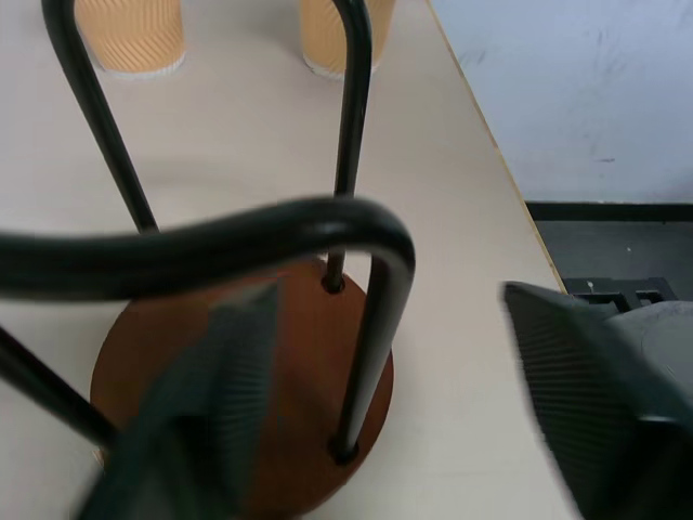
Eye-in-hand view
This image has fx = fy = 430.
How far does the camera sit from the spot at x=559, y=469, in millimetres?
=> I'd estimate 75 millimetres.
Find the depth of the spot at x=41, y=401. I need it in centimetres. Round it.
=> I'd say 8 centimetres.
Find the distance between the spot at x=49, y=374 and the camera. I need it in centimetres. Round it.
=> The depth is 7 centimetres.
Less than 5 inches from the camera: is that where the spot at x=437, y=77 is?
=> No.
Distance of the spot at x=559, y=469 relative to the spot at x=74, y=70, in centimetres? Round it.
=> Estimated: 13 centimetres.
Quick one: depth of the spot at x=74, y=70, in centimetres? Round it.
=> 10 centimetres from the camera.
